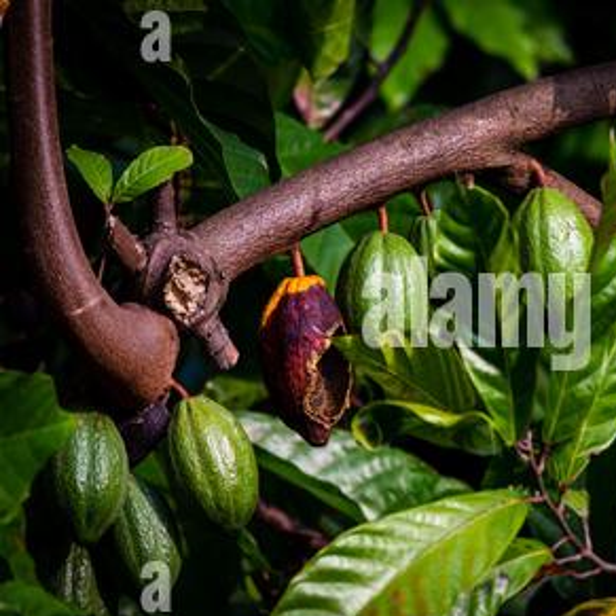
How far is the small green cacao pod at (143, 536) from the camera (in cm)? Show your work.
Opposite edges: (130, 476), (173, 584)
Actual size ≈ 10.4 cm
Size in pixels = √((173 - 130)² + (584 - 476)²) = 116 px
Focal length ≈ 2620 px
Distance = focal length × actual size / size in pixels = 2620 × 10.4 / 116 = 234.9 cm
